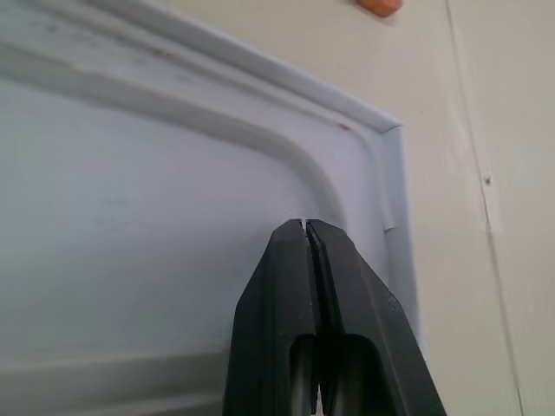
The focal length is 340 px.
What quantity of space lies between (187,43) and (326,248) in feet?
0.251

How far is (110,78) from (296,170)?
59 millimetres

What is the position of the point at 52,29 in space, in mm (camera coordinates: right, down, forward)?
(-55, -44, 84)

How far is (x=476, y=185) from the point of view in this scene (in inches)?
8.47

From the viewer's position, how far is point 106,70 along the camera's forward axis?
90 millimetres

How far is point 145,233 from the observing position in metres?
0.086

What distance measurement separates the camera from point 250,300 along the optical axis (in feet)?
0.214

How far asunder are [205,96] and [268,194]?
0.036 meters

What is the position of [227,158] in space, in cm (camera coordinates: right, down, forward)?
(-1.3, -1.5, 10.1)

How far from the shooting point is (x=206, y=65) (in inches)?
4.25

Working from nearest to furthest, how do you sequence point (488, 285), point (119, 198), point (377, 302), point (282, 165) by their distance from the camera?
point (377, 302) → point (119, 198) → point (282, 165) → point (488, 285)

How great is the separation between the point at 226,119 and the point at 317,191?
0.038m

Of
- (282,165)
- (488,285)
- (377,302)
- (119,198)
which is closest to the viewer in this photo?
(377,302)

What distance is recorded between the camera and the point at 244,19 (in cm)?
11.9

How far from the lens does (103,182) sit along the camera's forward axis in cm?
8.4

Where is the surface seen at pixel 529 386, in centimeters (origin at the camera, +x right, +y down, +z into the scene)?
(14.9, 10.5, 19.7)

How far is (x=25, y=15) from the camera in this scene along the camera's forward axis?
0.267 ft

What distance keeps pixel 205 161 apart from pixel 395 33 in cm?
16.2

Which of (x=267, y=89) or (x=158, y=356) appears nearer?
(x=158, y=356)

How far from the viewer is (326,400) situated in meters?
0.064

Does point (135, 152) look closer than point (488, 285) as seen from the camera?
Yes

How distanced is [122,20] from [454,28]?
0.813 ft

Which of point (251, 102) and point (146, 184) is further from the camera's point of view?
point (251, 102)
